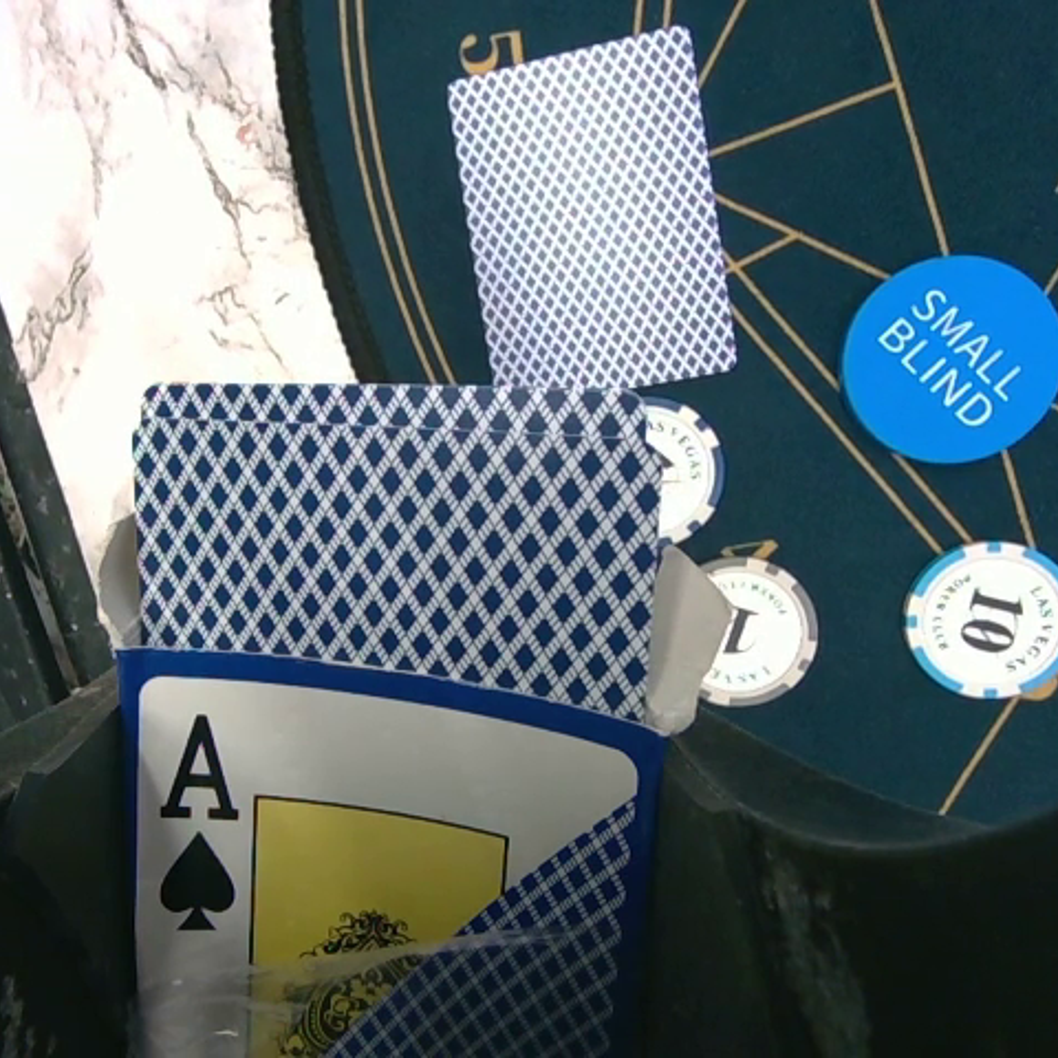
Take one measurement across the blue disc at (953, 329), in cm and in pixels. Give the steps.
Actual size ≈ 5.0 cm
Edge pixels: (953, 256), (953, 461)
Size in the image = 461 - 256 = 205 px
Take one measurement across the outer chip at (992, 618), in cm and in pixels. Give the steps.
Actual size ≈ 4.0 cm
Edge pixels: (992, 543), (992, 697)
Size in the image = 697 - 543 = 154 px
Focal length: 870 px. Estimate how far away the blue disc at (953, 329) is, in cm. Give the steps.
Depth = focal length · actual size / size in the image = 870 · 5.0 / 205 = 21.2 cm
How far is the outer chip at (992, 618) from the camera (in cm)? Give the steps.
Depth = focal length · actual size / size in the image = 870 · 4.0 / 154 = 22.6 cm
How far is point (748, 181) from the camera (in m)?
0.218
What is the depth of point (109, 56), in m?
0.250
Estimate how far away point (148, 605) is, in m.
0.103
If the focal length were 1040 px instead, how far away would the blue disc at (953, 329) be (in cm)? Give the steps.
Depth = focal length · actual size / size in the image = 1040 · 5.0 / 205 = 25.4 cm
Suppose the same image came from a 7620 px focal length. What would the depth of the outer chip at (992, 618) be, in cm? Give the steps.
Depth = focal length · actual size / size in the image = 7620 · 4.0 / 154 = 197.9 cm
